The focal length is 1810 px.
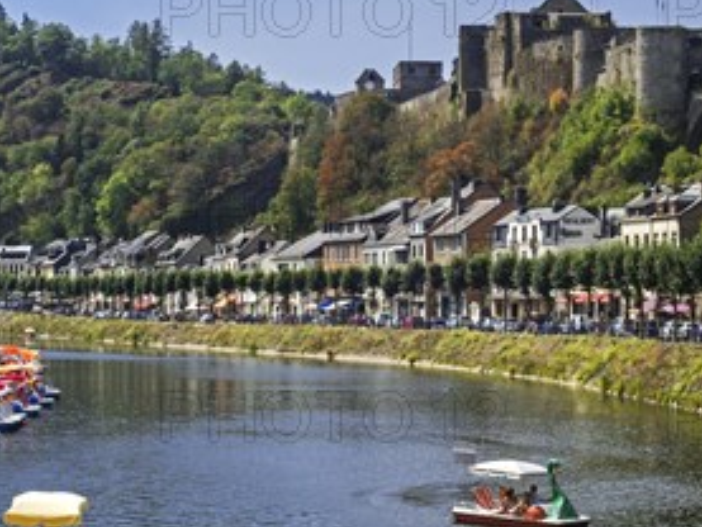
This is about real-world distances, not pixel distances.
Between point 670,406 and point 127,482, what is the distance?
1238 inches

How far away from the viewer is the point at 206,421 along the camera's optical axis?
2996 inches

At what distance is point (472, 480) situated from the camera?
53.7 metres

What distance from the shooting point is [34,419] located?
263ft

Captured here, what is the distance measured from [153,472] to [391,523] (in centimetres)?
1364

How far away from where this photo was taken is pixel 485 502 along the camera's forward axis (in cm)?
4573

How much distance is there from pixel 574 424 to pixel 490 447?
976 centimetres

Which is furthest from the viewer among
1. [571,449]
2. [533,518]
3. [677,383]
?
[677,383]

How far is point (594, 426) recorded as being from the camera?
6949 centimetres

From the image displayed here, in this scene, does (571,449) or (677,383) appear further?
(677,383)

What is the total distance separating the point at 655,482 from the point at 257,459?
14607 mm

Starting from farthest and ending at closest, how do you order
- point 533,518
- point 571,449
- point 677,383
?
point 677,383
point 571,449
point 533,518

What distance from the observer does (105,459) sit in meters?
61.3

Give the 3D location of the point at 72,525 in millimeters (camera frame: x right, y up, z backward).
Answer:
(-5498, -5179, -35916)

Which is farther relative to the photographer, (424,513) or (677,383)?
(677,383)

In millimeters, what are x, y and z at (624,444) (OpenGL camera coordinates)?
(9481, -6279, -62478)

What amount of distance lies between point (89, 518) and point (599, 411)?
3485 cm

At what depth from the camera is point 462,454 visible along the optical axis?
174 feet

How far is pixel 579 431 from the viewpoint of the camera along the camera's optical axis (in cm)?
6757

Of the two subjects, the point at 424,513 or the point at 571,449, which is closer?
the point at 424,513

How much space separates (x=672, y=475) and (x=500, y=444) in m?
9.96

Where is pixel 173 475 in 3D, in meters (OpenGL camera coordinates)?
(-5.50, -6.57, -56.35)

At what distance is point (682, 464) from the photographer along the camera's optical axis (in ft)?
184
